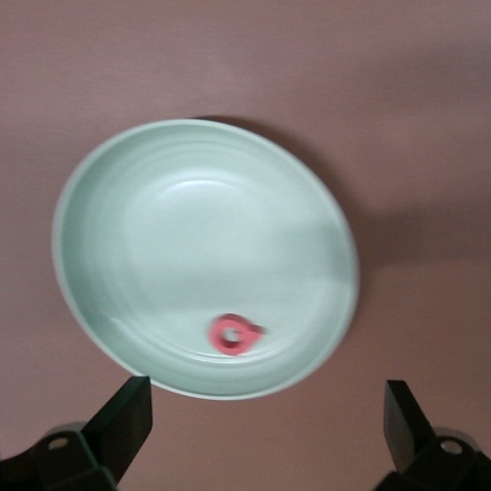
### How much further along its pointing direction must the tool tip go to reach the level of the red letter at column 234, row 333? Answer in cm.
12.9cm

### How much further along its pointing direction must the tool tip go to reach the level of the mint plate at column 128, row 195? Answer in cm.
10.7cm

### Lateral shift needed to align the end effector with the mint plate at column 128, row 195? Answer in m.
Left: 0.100m

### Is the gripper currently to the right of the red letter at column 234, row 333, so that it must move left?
Yes

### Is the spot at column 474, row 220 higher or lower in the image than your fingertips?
Higher

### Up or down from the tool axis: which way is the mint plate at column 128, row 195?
Up

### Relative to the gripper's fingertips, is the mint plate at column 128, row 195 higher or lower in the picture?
Higher

